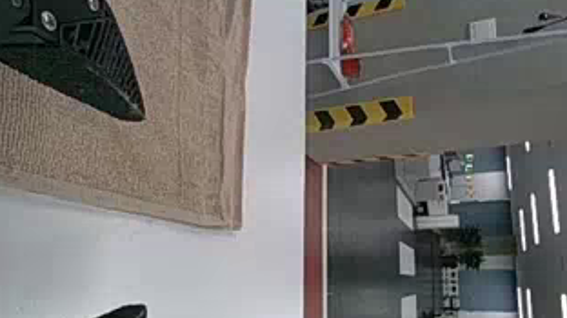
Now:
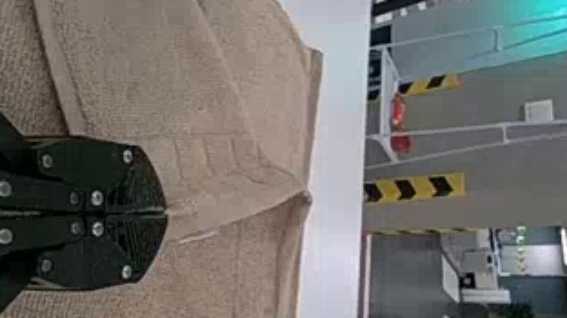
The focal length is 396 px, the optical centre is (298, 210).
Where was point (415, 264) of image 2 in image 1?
[370, 194]
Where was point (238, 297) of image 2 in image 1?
[183, 159]
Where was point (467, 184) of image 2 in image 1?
[416, 107]
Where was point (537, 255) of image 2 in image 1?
[483, 182]
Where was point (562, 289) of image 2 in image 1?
[505, 213]
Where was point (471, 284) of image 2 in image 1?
[424, 212]
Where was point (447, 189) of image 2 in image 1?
[397, 113]
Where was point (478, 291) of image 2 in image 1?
[431, 218]
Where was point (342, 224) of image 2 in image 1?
[285, 117]
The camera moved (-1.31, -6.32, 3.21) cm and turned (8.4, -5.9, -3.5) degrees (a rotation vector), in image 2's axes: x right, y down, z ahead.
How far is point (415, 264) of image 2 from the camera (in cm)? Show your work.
Same point in image 1: (370, 194)
Lens distortion: small
With the camera's turn undone = (370, 194) rotated by (-8.4, 5.9, 3.5) degrees = (413, 258)
Shift in y = 258 - 264 = -6 px, too small to triangulate
Depth: about 461.2 cm
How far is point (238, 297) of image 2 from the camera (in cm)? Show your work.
Same point in image 1: (183, 159)
Lens distortion: small
With the camera's turn undone = (183, 159) rotated by (-8.4, 5.9, 3.5) degrees = (228, 212)
Shift in y = 212 - 297 = -85 px
Pixels from centre = 212 - 210 = 2 px
Depth = (focal length * move down - pixels from centre * move ahead) / shift = (396 * (-6.32) - 2 * 3.21) / (-85) = (-2502.72 - 6.42) / (-85) = -2509.14 / (-85) = 29.5 cm
